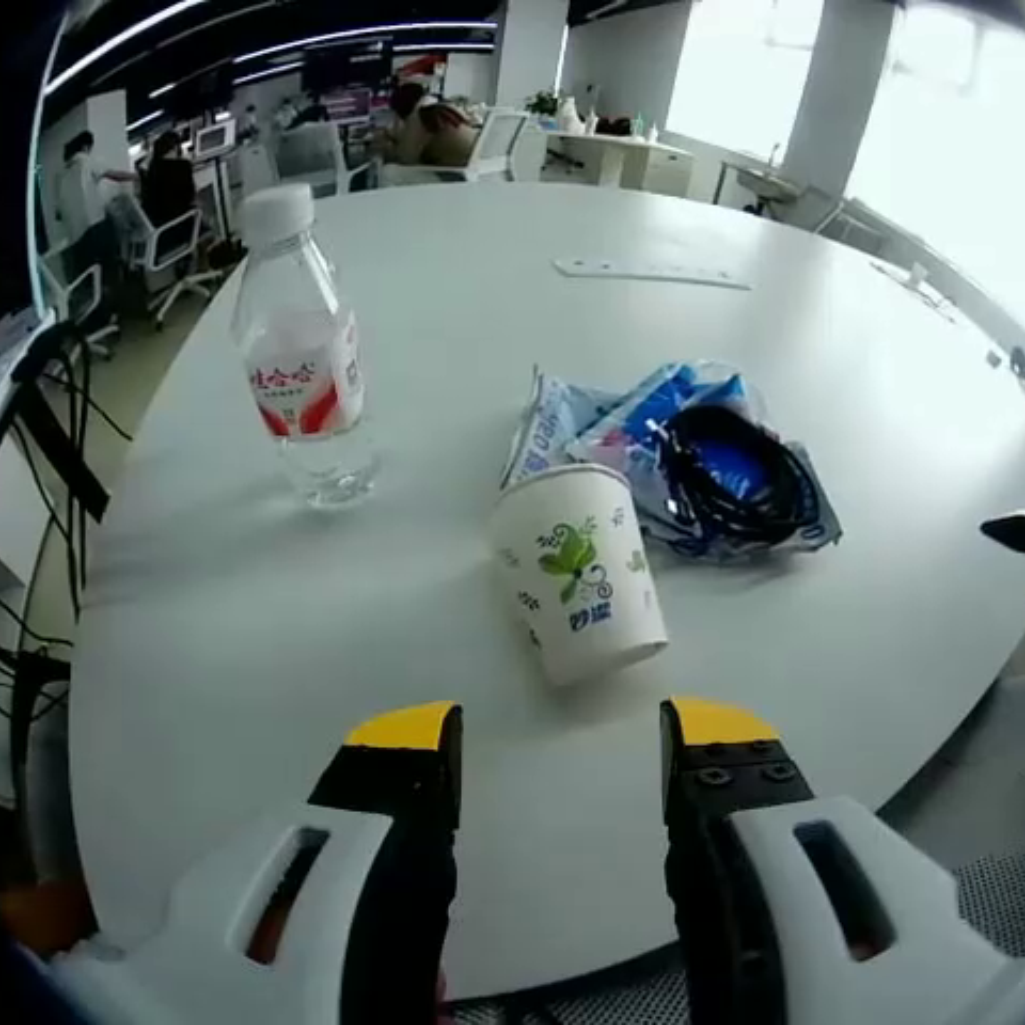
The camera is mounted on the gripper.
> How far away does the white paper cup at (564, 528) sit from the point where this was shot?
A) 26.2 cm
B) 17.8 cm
B) 17.8 cm
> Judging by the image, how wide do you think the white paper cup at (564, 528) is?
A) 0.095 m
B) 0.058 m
B) 0.058 m
